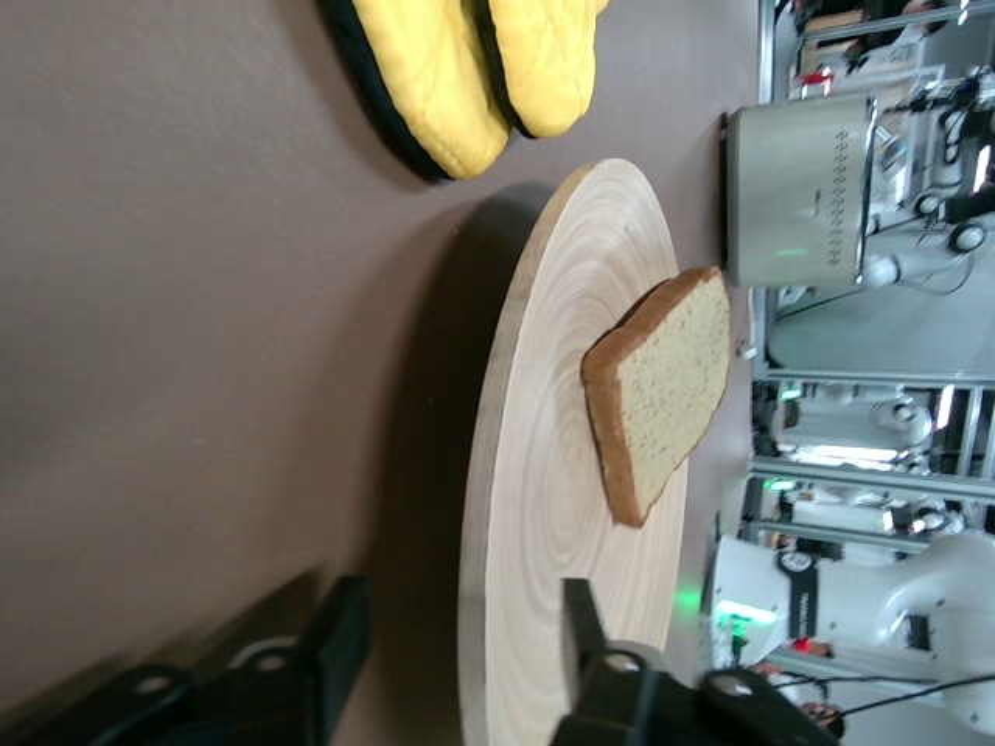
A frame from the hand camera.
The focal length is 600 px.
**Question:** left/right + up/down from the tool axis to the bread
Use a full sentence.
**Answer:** The gripper is lined up with the bread once it moves 8.3 centimetres to the right and 5.4 centimetres up.

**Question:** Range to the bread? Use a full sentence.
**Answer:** The distance between the camera and the bread comes out to 28.8 centimetres.

